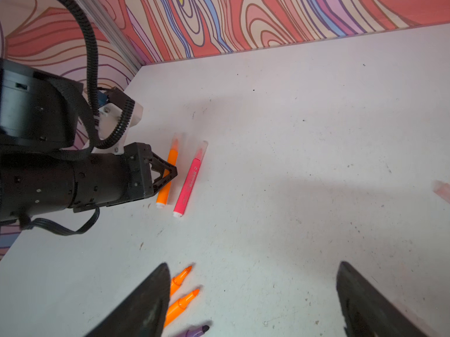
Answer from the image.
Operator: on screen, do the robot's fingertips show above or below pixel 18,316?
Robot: Above
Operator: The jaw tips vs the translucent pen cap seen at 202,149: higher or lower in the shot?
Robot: Lower
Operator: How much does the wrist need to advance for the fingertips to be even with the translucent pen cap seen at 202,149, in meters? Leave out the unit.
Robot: 0.291
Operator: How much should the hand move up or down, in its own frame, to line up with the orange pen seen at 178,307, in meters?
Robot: down: 0.175
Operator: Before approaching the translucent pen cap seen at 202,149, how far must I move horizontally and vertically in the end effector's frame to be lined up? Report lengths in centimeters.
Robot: left: 10.1, down: 6.4
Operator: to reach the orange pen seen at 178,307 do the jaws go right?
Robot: No
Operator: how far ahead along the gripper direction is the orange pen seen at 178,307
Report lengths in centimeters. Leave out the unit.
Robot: 8.1
